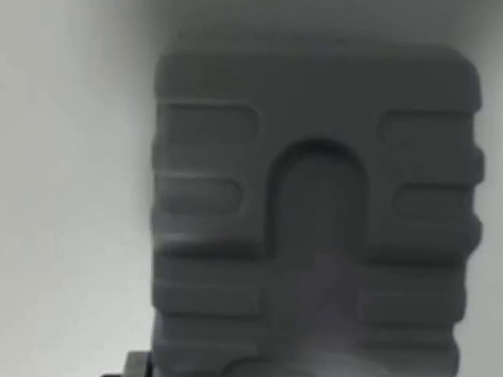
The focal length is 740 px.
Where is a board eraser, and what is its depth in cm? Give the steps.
Position in the image: (319, 160)
Endpoints: (152, 284), (465, 293)
Apparent size = sqrt((465 - 152)^2 + (293 - 284)^2) = 313 px
True size ≈ 5.3 cm
Distance from the camera = focal length * true size / apparent size = 740 * 5.3 / 313 = 12.5 cm
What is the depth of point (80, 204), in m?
0.174
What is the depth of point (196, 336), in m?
0.128
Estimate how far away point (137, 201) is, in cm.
17.2
